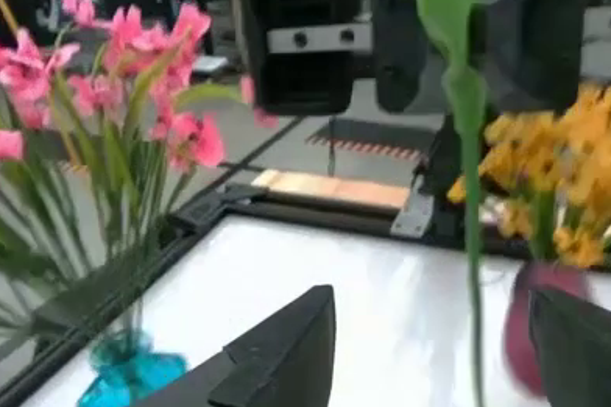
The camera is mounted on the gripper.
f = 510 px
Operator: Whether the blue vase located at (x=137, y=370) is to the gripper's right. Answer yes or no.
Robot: No
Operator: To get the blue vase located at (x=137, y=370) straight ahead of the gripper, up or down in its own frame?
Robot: down
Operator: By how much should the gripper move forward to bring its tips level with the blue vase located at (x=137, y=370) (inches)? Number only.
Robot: 10.1
